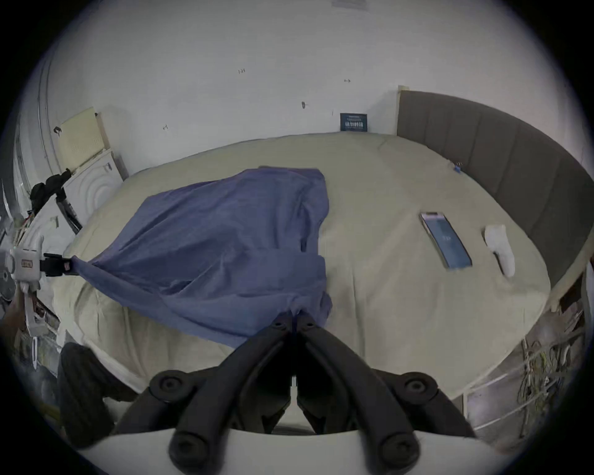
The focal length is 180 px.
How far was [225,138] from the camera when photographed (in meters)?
0.982

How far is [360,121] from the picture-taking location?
91.3 cm

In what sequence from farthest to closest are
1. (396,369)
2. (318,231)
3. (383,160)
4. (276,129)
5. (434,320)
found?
(276,129)
(383,160)
(318,231)
(434,320)
(396,369)

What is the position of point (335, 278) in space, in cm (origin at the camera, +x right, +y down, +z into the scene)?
(5.5, 5.8, 24.1)

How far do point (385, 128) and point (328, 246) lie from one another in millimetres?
1118

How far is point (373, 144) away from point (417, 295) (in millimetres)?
704

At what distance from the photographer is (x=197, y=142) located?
97.3 centimetres

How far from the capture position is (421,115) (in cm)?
56.9

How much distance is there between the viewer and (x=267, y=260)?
0.231 m

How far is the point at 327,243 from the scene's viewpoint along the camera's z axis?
289 millimetres

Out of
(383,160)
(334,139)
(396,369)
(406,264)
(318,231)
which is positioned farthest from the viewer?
(334,139)

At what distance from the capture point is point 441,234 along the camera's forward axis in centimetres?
27.1

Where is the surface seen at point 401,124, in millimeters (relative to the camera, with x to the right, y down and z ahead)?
(612, -663, 770)

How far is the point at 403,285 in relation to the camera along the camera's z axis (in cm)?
22.0

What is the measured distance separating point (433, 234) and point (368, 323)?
22.4cm

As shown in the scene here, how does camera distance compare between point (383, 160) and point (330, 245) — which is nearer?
point (330, 245)

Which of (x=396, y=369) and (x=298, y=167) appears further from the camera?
(x=298, y=167)

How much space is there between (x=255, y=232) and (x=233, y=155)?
652mm

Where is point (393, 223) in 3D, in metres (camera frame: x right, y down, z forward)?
(0.186, -0.028, 0.307)

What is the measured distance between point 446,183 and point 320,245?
1.465 feet

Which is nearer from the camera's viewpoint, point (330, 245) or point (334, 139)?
point (330, 245)

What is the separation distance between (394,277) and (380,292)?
0.036m

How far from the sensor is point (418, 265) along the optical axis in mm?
238
